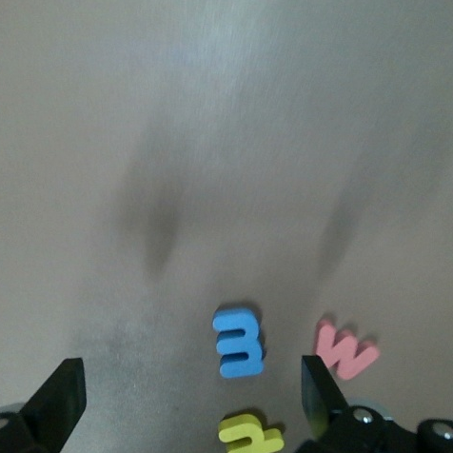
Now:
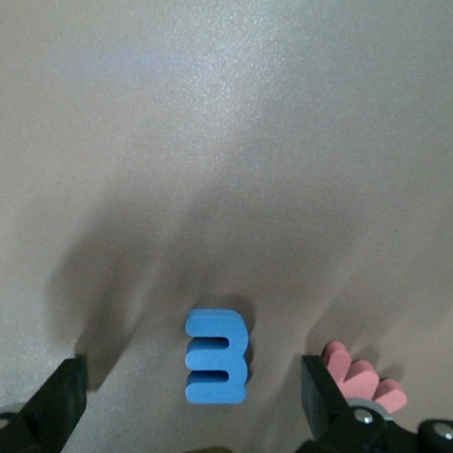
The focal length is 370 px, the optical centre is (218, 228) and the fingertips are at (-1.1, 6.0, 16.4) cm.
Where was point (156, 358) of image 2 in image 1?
[196, 349]
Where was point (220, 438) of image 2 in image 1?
[250, 401]
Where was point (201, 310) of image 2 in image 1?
[222, 311]
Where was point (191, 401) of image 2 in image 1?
[225, 376]
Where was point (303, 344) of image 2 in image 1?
[300, 326]
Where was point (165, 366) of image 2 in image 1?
[203, 355]
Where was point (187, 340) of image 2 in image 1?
[215, 334]
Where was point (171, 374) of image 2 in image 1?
[208, 359]
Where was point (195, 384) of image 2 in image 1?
[226, 363]
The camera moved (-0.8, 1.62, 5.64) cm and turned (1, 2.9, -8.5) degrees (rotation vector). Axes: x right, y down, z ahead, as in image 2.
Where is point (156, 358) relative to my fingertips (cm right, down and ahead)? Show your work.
In image 1: (196, 349)
Lens distortion: small
Corrected for the turn = (196, 349) rotated by (-1, -2.9, 8.5) degrees = (159, 351)
Parallax in y = 351 - 358 = -7 px, too small to triangulate
Depth: about 14.9 cm
Right of the camera = (x - centre x) * depth / focal length = (156 - 218) * 14.9 / 370 = -2.5 cm
Down from the camera = (y - centre y) * depth / focal length = (358 - 228) * 14.9 / 370 = 5.2 cm
Offset = (right, down, depth) - fingertips = (-2.5, 5.2, 14.9) - (-1.1, 6.0, 16.4) = (-1.4, -0.8, -1.5) cm
Between the fingers? yes
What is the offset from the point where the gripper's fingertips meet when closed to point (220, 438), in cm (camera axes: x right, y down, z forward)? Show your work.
In image 1: (250, 401)
Lens distortion: small
Corrected for the turn = (250, 401) rotated by (-1, -2.9, 8.5) degrees = (205, 410)
Parallax in y = 410 - 438 = -28 px
Pixels from centre = 410 - 228 = 182 px
Depth = (focal length * move down - pixels from centre * move ahead) / parallax = (370 * 1.62 - 182 * 5.64) / (-28) = (599.4 - 1026.48) / (-28) = -427.08 / (-28) = 15.3 cm
Right of the camera: about 0.1 cm
Down from the camera: about 8.8 cm
Offset = (right, down, depth) - fingertips = (0.1, 8.8, 15.3) - (-1.1, 6.0, 16.4) = (1.2, 2.8, -1.1) cm
Between the fingers? no
